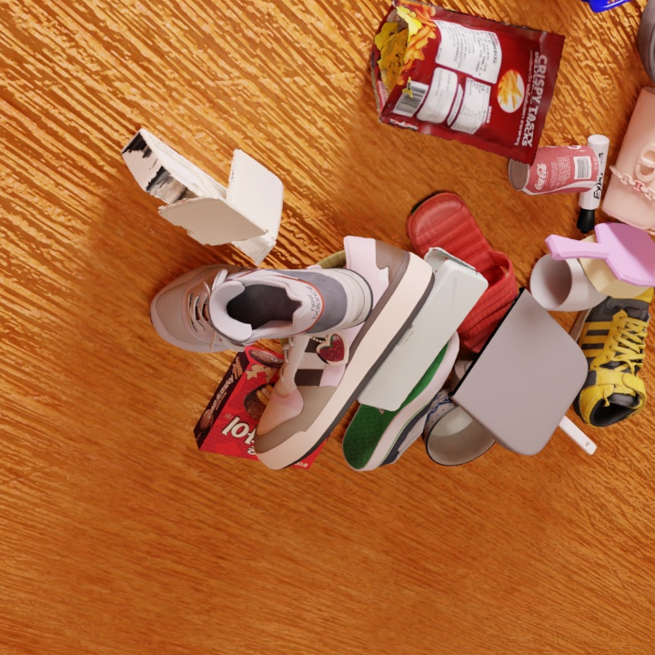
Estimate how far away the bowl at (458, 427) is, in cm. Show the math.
Edge pixels: (433, 401), (486, 452)
Actual size parallel to the image plane: about 9.9 cm
Size in pixels = sqrt((486 - 433)^2 + (452 - 401)^2) = 74 px
Focal length: about 830 px
Distance = focal length * actual size / size in pixels = 830 * 9.9 / 74 = 111.0 cm
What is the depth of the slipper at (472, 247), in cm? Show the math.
Edge pixels: (432, 192), (496, 328)
Actual size parallel to the image plane: about 18.0 cm
Size in pixels = sqrt((496 - 432)^2 + (328 - 192)^2) = 150 px
Distance = focal length * actual size / size in pixels = 830 * 18.0 / 150 = 99.6 cm
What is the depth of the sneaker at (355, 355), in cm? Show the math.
Edge pixels: (392, 245), (273, 469)
Actual size parallel to the image plane: about 27.3 cm
Size in pixels = sqrt((392 - 273)^2 + (469 - 245)^2) = 254 px
Distance = focal length * actual size / size in pixels = 830 * 27.3 / 254 = 89.2 cm
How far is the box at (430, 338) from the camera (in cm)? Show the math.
Edge pixels: (461, 260), (375, 407)
Actual size parallel to the image plane: about 19.6 cm
Size in pixels = sqrt((461 - 375)^2 + (407 - 260)^2) = 170 px
Distance = focal length * actual size / size in pixels = 830 * 19.6 / 170 = 95.7 cm
